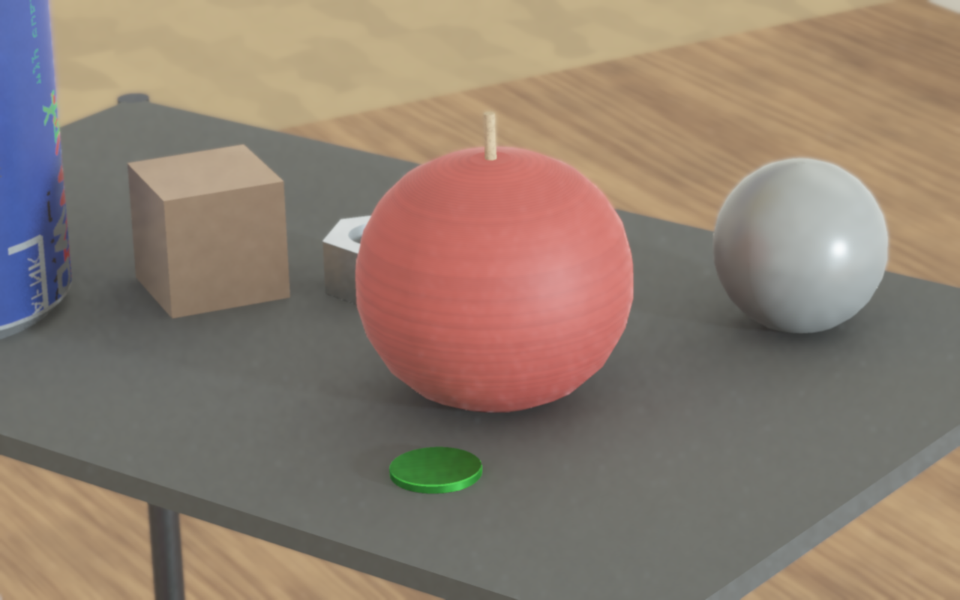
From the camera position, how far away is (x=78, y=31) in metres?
4.859

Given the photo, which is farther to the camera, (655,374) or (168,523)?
(168,523)

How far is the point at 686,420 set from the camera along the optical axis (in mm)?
701

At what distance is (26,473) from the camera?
1.287 metres

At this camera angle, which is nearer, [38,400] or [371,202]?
[38,400]

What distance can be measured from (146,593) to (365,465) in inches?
20.34

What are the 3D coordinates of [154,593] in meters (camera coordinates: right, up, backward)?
(-0.097, -0.088, -0.975)

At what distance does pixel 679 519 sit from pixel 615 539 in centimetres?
1.6

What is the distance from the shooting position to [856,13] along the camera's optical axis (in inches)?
71.77

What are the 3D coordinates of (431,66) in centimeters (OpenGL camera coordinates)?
(-6.9, 33.4, -464.9)

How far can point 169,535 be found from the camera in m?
0.965

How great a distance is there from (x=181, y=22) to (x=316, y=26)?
209 millimetres

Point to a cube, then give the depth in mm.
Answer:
(208, 230), 760 mm

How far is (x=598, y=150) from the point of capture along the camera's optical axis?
1.623m

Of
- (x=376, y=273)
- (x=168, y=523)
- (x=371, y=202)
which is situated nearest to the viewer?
(x=376, y=273)

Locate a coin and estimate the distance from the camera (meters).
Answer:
(436, 470), 0.677 meters

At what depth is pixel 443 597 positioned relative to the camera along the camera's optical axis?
2.093 feet

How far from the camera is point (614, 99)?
169.6cm

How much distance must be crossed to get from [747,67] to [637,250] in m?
0.955
